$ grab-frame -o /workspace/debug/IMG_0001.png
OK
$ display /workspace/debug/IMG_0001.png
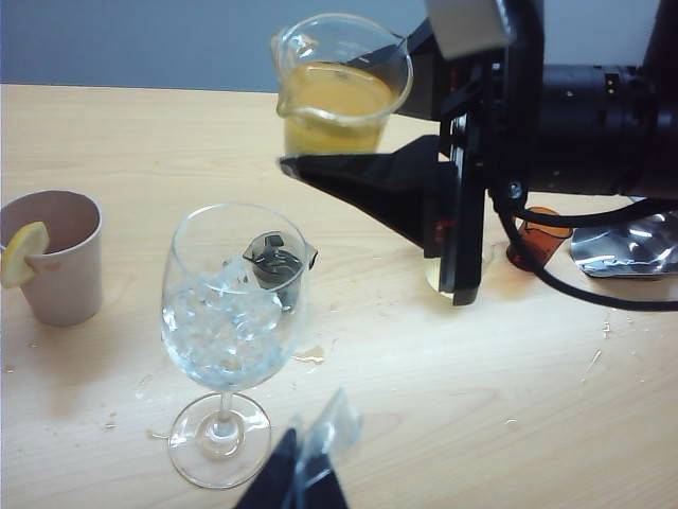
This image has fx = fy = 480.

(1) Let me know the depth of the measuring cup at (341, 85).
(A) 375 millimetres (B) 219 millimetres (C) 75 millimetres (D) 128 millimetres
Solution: (B) 219 millimetres
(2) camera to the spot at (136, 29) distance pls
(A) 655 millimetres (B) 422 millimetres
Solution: (A) 655 millimetres
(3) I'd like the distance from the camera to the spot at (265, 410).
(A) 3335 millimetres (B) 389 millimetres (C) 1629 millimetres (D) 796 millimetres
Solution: (B) 389 millimetres
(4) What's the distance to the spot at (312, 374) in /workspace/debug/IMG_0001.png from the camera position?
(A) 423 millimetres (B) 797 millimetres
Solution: (A) 423 millimetres
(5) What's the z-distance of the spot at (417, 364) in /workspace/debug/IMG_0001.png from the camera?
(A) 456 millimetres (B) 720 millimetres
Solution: (A) 456 millimetres
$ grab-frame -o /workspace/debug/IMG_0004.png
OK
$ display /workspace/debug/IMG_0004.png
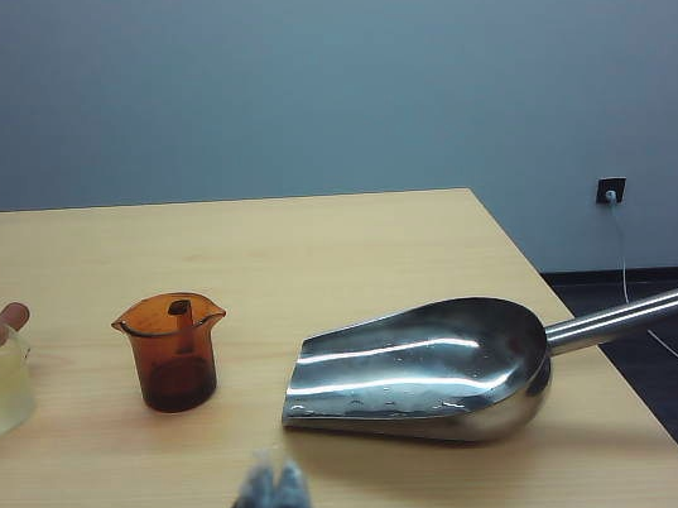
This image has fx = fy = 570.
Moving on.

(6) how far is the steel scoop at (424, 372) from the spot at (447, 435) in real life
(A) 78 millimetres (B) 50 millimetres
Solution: (B) 50 millimetres
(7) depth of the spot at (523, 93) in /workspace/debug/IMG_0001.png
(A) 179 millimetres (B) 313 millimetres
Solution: (A) 179 millimetres
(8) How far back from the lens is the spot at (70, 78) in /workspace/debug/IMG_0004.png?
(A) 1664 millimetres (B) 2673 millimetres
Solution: (A) 1664 millimetres
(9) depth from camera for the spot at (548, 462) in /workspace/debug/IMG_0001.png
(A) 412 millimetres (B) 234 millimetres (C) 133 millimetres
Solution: (A) 412 millimetres
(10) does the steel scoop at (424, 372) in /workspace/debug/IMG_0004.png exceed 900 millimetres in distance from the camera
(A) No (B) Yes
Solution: (A) No
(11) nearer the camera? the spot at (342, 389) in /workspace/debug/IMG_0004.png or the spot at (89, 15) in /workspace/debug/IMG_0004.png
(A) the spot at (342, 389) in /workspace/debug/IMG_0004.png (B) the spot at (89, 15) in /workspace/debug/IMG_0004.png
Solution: (A) the spot at (342, 389) in /workspace/debug/IMG_0004.png
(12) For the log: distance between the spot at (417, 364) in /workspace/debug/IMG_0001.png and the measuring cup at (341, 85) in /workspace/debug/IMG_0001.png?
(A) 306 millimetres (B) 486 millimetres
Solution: (A) 306 millimetres
